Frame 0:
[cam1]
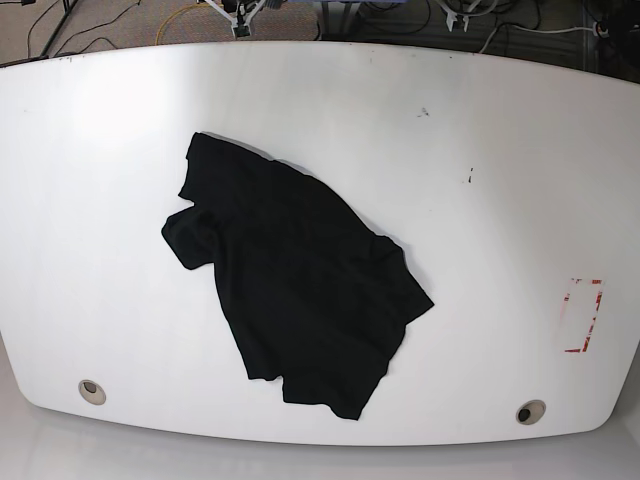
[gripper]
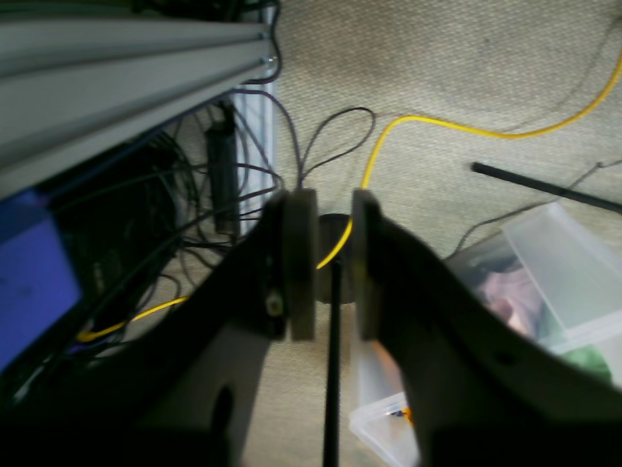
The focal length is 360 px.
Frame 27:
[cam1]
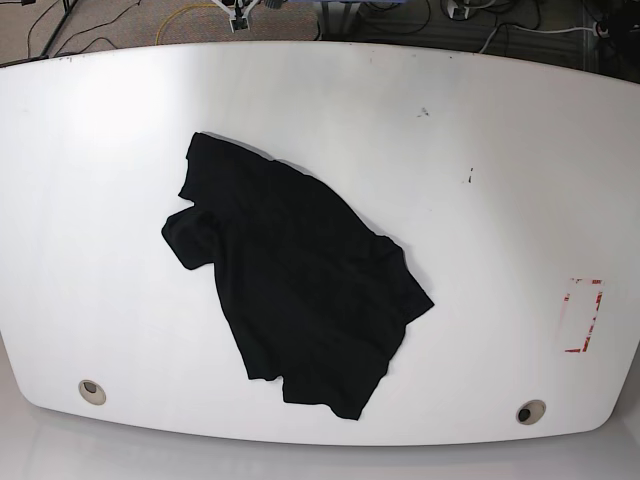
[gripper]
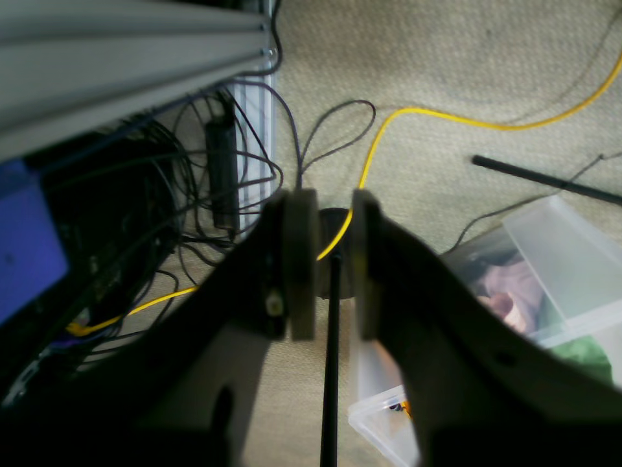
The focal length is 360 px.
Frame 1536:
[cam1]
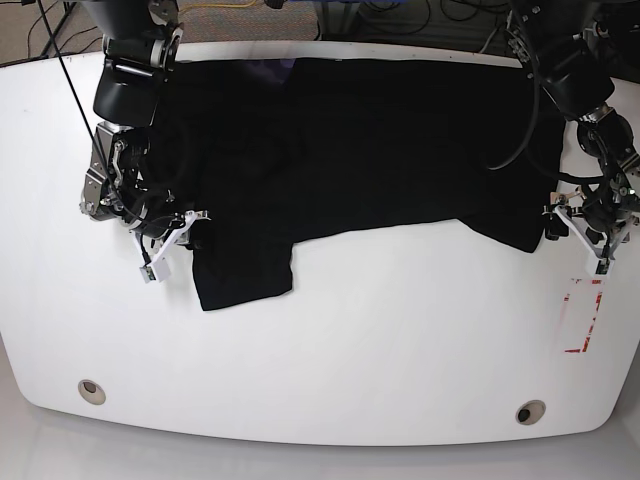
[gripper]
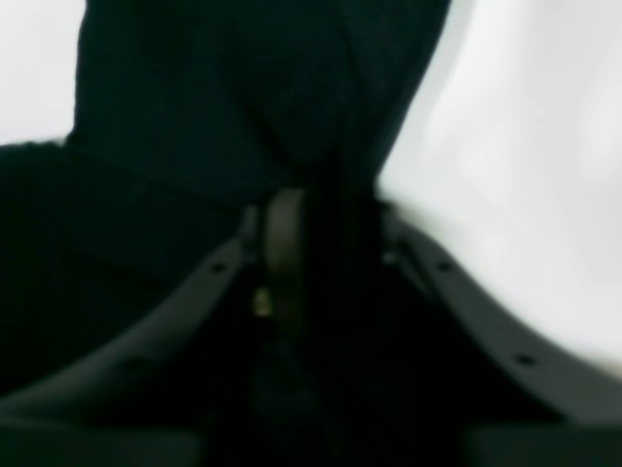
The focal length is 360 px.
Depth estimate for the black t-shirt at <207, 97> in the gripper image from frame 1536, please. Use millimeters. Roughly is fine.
149
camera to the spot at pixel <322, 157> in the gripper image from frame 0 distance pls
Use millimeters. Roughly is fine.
677
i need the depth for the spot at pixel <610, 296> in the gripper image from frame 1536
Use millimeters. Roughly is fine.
96
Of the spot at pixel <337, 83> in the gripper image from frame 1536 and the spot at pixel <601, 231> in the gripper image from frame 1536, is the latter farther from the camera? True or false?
false
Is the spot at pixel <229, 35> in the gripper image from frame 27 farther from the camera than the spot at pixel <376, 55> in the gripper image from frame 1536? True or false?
true
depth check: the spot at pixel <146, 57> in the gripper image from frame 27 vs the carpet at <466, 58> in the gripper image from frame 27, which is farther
carpet at <466, 58> in the gripper image from frame 27
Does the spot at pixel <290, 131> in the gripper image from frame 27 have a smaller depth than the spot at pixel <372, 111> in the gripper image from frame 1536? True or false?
false
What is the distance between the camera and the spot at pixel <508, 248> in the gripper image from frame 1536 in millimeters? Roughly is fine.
107
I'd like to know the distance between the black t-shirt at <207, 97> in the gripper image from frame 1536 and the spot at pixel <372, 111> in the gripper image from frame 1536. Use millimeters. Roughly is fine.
73
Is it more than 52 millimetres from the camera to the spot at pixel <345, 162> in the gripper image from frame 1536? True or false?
true
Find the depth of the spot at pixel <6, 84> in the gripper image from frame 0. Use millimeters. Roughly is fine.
145
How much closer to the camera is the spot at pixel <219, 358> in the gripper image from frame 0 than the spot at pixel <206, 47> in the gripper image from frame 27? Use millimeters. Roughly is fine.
260
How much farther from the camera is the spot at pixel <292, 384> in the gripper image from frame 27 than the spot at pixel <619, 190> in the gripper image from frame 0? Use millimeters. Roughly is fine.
398
